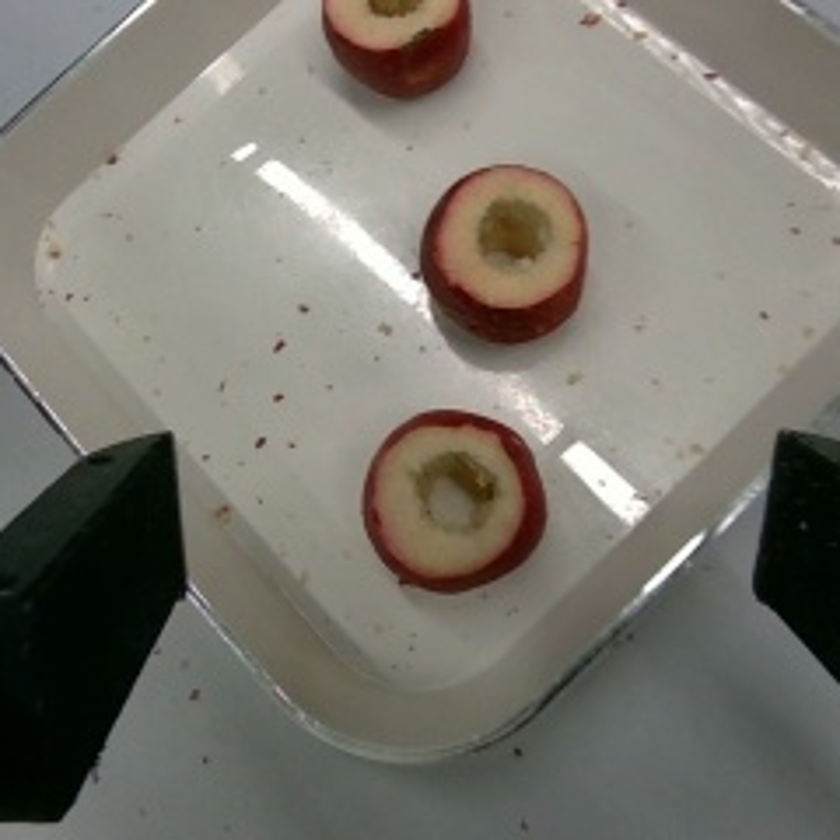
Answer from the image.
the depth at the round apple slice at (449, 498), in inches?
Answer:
5.6 inches or so.
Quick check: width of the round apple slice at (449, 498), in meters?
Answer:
Around 0.029 meters, I'd say.
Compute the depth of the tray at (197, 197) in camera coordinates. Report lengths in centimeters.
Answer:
Roughly 16.3 centimeters.
